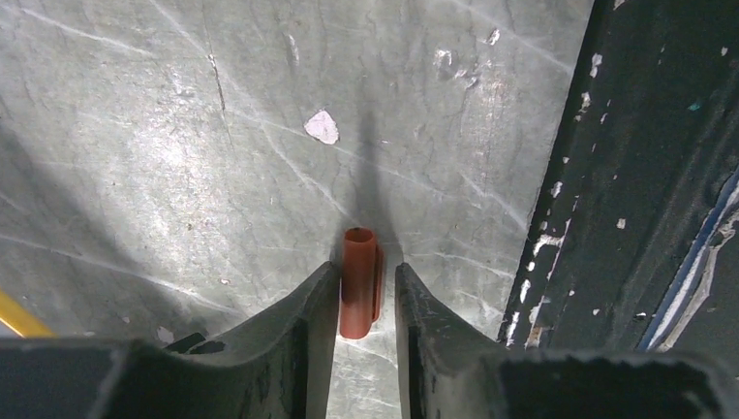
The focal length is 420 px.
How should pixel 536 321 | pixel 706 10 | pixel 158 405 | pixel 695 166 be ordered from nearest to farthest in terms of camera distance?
pixel 158 405, pixel 706 10, pixel 695 166, pixel 536 321

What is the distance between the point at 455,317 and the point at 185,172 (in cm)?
9.3

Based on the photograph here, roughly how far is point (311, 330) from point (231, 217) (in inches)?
2.52

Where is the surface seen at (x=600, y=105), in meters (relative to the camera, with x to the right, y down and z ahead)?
(0.069, -0.031, 0.122)

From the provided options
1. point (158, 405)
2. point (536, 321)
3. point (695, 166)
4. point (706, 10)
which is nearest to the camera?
point (158, 405)

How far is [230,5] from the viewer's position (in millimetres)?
109

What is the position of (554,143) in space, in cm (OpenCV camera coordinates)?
(5.8, -2.1, 12.8)

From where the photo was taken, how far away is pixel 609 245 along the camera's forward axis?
5.79 inches

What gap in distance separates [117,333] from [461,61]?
6.32 inches

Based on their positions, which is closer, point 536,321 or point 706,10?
point 706,10

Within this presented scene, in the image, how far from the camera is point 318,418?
102 mm

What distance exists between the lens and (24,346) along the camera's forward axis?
0.117ft

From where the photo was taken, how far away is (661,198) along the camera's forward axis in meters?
0.14

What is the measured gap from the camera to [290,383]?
0.07 metres

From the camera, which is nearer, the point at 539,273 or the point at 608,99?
the point at 608,99

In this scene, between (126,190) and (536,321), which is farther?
(536,321)

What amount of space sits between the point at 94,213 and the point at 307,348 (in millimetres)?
97

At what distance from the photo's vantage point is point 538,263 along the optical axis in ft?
0.49

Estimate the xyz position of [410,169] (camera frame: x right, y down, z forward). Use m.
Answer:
(0.013, -0.013, 0.132)

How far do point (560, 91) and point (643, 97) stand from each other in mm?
25

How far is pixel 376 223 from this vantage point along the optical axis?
0.464 feet

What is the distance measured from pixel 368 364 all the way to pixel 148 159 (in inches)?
4.50

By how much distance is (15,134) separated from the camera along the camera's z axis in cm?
12.5
